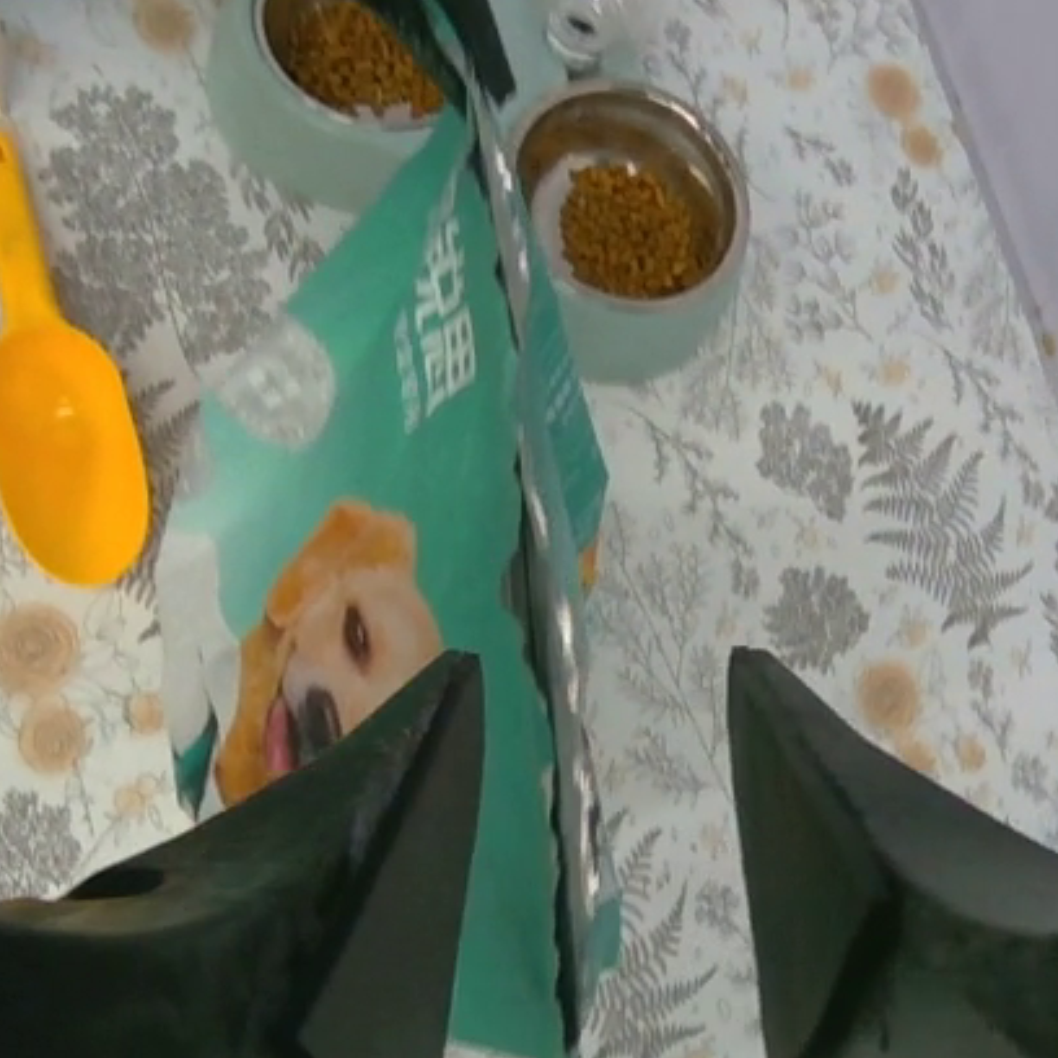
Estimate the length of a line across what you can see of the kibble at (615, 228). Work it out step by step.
True size ≈ 8.4 cm
Endpoints: (560, 213), (710, 256)
Size in the image = √((710 - 560)² + (256 - 213)²) = 156 px
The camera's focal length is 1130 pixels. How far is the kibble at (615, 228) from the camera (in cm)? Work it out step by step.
Distance from the camera = focal length · true size / size in the image = 1130 · 8.4 / 156 = 60.8 cm
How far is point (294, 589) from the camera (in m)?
0.296
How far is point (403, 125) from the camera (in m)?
0.547
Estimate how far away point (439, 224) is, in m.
0.268
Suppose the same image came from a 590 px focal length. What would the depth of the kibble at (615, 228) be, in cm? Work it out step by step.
Distance from the camera = focal length · true size / size in the image = 590 · 8.4 / 156 = 31.8 cm
